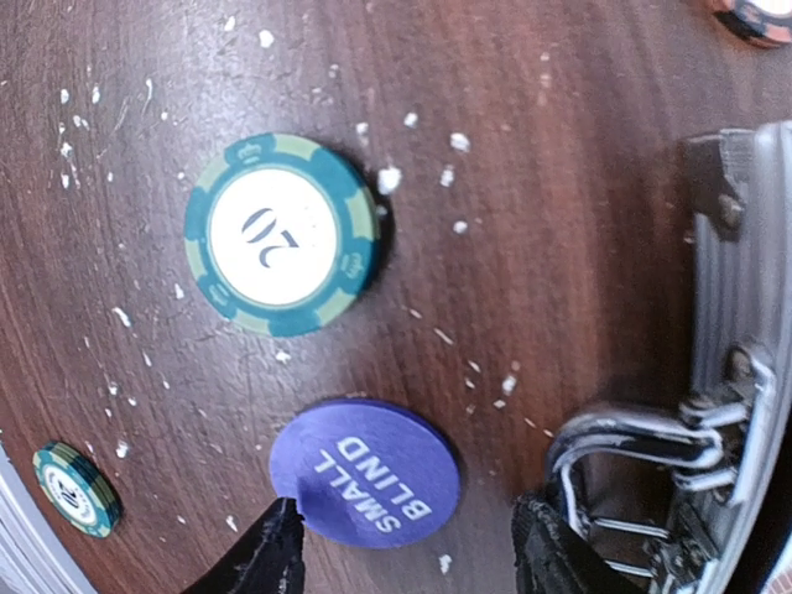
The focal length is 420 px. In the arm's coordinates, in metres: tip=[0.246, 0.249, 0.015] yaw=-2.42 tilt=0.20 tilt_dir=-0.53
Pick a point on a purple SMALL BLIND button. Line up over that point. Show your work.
Purple SMALL BLIND button: pixel (365, 470)
Spot straight below the gripper: (410, 510)
Error right in the image ≈ -0.011 m
Error up in the image ≈ 0.012 m
Image right, in the arm's axes = (cos(yaw), sin(yaw)) = (cos(-2.42), sin(-2.42)) = (-0.751, -0.661)
Image up, in the arm's axes = (-sin(yaw), cos(yaw)) = (0.661, -0.751)
Move = error right × image right + error up × image up = -0.011 × (-0.751, -0.661) + 0.012 × (0.661, -0.751) = (0.016, -0.002) m
Goal = tip + move = (0.246, 0.249) + (0.016, -0.002) = (0.262, 0.247) m
Distance to move = √(0.016² + (-0.002)²) = 0.016 m
Lined up before the move (within 0.02 m)? 0.016 < 0.02, so yes
